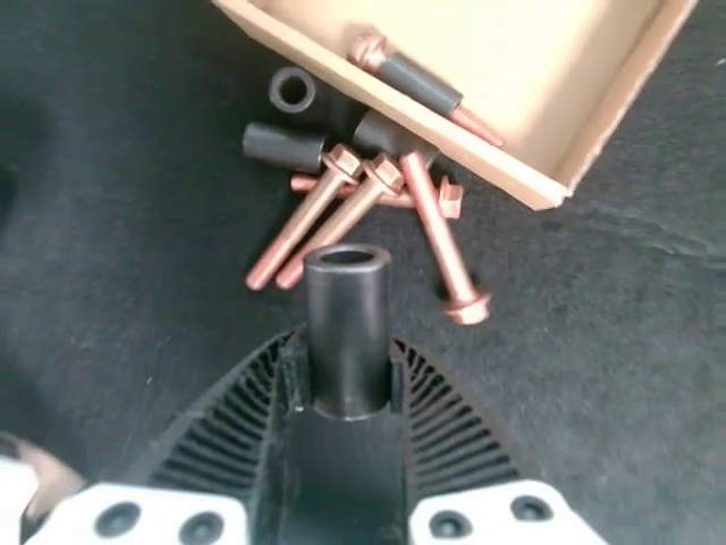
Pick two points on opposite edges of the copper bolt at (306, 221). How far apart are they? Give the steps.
Physical size ~ 7.2 cm
Opposite edges: (267, 283), (351, 151)
Size in the image = sqrt((351 - 267)**2 + (283 - 151)**2) = 156 px
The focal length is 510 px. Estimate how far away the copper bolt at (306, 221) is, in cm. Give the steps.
Depth = focal length * physical size / size in the image = 510 * 7.2 / 156 = 23.5 cm
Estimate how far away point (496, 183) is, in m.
0.219
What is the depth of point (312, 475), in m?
0.243
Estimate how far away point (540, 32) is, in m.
0.221
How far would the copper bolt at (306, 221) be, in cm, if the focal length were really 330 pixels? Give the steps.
Depth = focal length * physical size / size in the image = 330 * 7.2 / 156 = 15.2 cm
